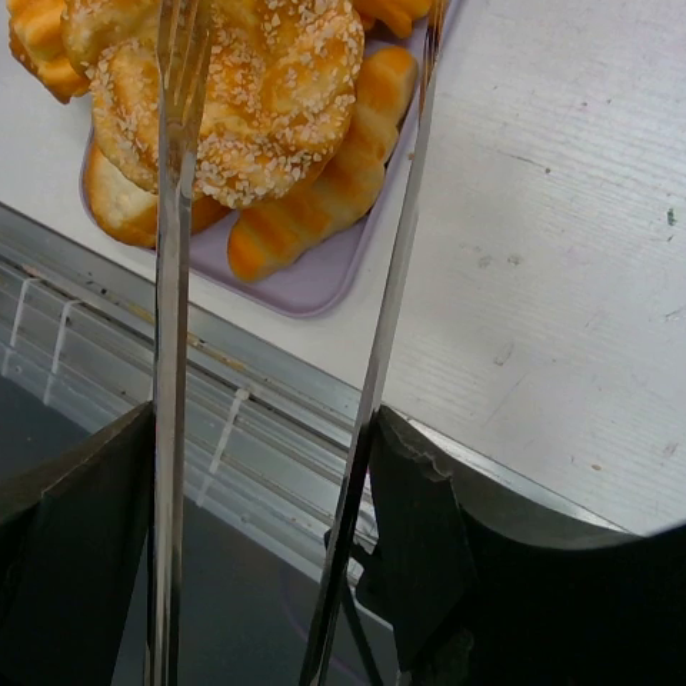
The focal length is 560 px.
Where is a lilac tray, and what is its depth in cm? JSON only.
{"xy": [309, 286], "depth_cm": 35.2}
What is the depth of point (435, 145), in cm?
31.2
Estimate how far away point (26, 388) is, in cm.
48.2
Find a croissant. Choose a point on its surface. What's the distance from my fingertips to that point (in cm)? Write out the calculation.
Where the fingertips would meet: pixel (265, 413), depth ≈ 14.9 cm
Croissant: pixel (270, 235), depth ≈ 32.0 cm
Ahead = object depth − fingertip depth = 32.0 − 14.9 = 17.1 cm
Right of the fingertips ≈ -0.4 cm
Down from the fingertips ≈ -8.3 cm
Straight-line distance = √(ahead² + right² + down²) = √(17.1² + (-0.4)² + (-8.3)²) = 19.0 cm
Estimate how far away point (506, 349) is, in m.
0.311
